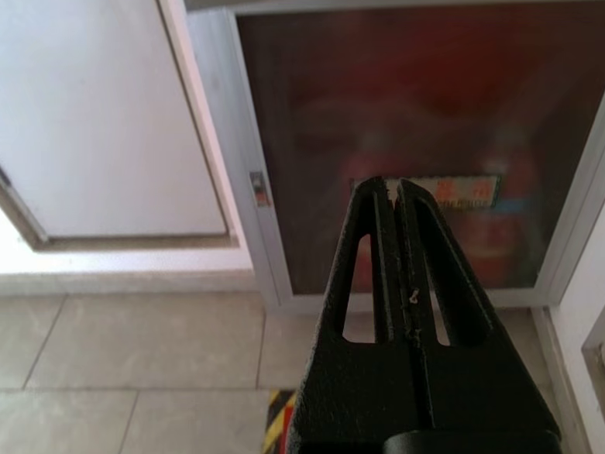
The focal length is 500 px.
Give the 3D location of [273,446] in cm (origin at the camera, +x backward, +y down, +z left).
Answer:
(-117.4, 49.9, 6.5)

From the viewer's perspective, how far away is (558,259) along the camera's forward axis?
3.352ft

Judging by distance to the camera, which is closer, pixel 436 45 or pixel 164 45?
pixel 436 45

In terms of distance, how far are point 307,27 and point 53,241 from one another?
1.04 meters

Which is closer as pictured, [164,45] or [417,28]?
[417,28]

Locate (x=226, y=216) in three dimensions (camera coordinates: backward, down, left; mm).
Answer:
(-1321, -29, 194)

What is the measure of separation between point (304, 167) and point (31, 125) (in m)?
0.66

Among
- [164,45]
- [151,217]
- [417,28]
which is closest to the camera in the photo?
[417,28]

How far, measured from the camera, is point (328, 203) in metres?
0.96

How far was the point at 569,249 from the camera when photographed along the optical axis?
39.23 inches

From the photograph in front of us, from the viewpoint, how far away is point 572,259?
1.02 metres

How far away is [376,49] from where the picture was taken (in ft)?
2.38

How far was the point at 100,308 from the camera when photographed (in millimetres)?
1498

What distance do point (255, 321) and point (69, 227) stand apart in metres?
0.55

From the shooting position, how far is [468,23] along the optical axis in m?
0.69

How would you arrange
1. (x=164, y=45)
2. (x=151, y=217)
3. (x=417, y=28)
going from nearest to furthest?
(x=417, y=28), (x=164, y=45), (x=151, y=217)

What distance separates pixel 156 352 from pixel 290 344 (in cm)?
35.7

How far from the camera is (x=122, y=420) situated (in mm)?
1265

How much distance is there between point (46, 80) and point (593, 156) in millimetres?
1067

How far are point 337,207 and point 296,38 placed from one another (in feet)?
1.16

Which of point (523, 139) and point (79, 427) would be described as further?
point (79, 427)

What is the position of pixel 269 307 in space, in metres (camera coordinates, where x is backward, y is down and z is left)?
(-1.214, 0.190, 0.076)

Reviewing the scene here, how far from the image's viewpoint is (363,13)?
2.257 feet
